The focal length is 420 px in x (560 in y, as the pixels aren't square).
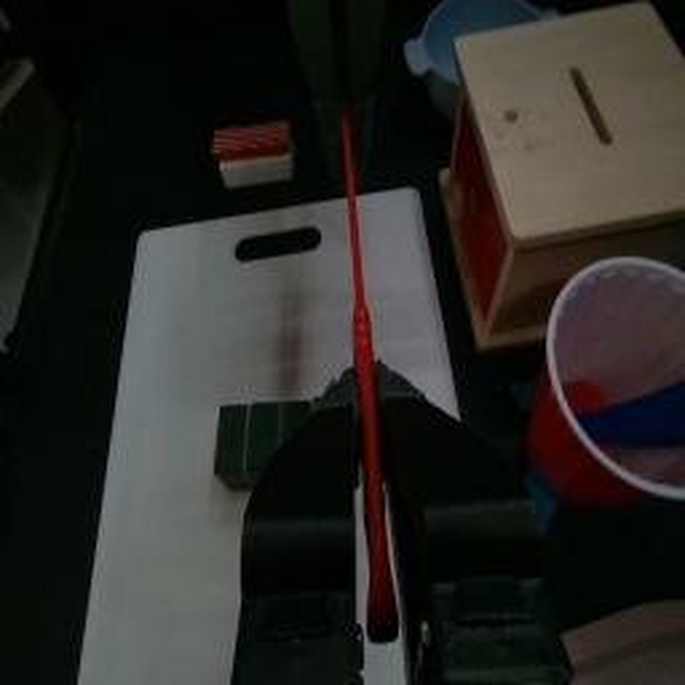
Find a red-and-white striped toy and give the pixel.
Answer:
(247, 143)

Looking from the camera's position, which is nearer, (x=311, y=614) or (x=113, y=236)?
(x=311, y=614)

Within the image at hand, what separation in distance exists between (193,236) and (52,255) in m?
0.145

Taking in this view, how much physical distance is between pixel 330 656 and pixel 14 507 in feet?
1.179

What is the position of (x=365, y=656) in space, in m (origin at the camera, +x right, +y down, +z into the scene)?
(0.013, 0.148, 0.263)

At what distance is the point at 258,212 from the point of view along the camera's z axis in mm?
419

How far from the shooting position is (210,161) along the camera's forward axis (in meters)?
0.453

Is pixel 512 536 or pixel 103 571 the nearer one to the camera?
pixel 512 536

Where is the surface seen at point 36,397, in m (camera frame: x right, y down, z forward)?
(-0.263, 0.034, 0.353)

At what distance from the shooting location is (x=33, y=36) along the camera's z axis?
0.523m

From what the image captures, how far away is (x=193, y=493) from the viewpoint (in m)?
0.312

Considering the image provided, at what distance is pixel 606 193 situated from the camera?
0.259 meters

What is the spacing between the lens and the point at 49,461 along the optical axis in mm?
329

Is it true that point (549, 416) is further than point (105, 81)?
No

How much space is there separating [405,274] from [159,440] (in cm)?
23.2

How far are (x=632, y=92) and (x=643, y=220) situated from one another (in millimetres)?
89

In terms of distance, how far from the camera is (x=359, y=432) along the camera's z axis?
0.111 m

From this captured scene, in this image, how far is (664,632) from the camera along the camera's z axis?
0.845 feet
